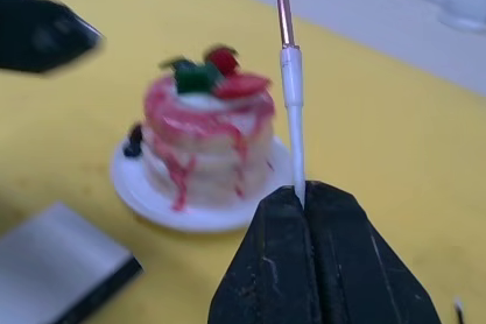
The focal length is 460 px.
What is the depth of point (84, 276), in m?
0.24
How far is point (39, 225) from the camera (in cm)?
26.0
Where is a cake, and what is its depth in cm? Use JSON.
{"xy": [205, 135], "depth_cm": 25.1}
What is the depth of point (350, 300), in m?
0.06
